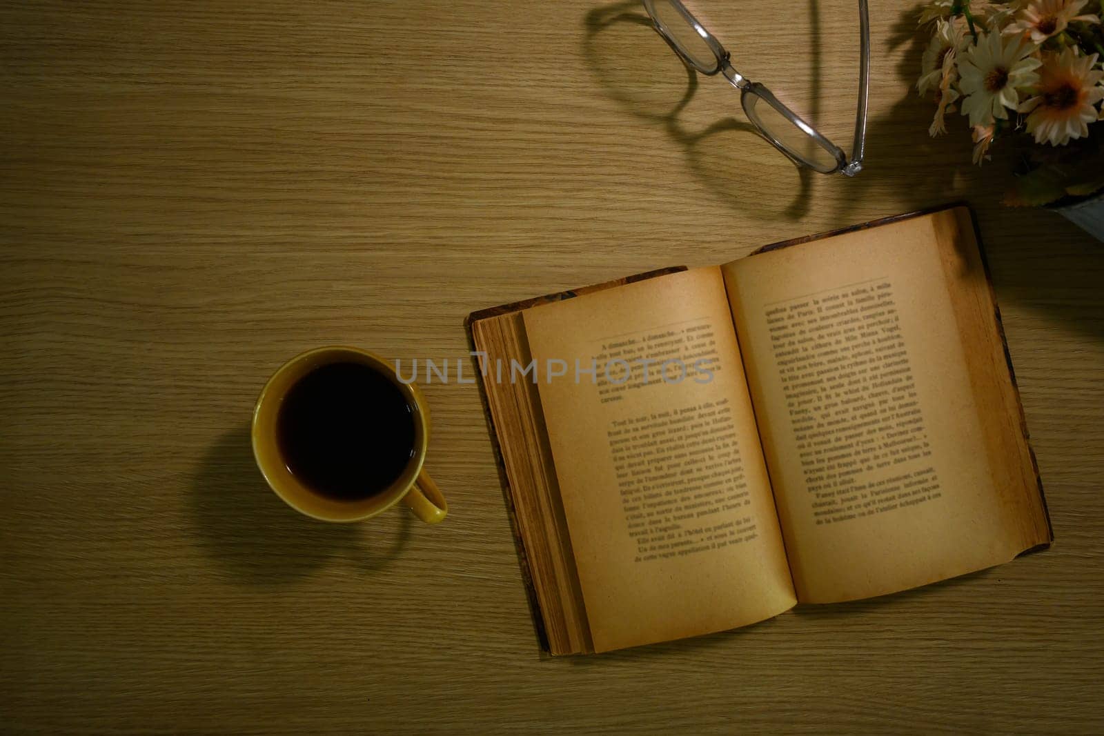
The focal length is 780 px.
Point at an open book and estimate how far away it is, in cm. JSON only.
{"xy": [760, 432], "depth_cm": 37.5}
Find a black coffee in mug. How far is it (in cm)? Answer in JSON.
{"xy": [346, 430], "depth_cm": 36.2}
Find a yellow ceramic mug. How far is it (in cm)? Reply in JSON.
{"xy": [316, 501], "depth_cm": 34.2}
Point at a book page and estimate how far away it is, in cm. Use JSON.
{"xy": [879, 410], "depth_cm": 36.8}
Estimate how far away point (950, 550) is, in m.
0.37
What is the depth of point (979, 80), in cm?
33.7
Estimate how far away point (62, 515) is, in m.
0.39
